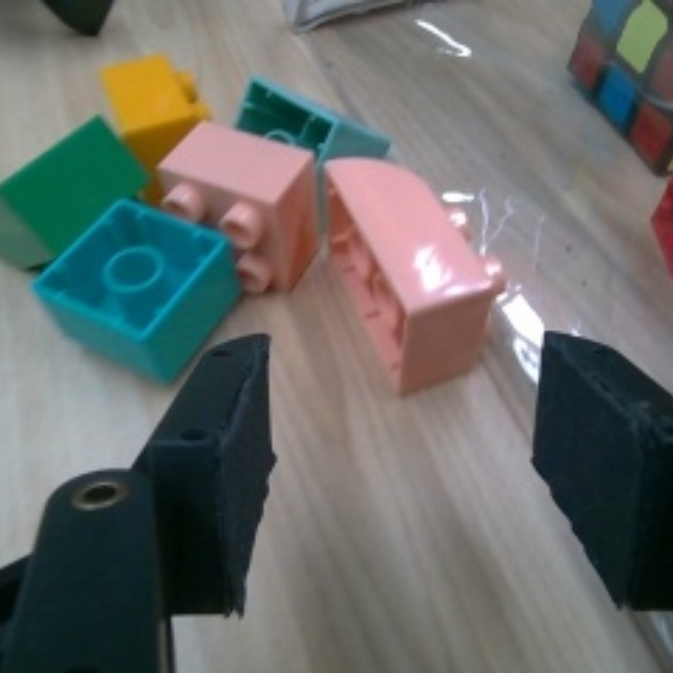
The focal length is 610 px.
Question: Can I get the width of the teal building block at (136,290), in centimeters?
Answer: Something like 3.5 centimeters.

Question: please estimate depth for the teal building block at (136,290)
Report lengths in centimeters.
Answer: The depth is 13.3 centimeters.

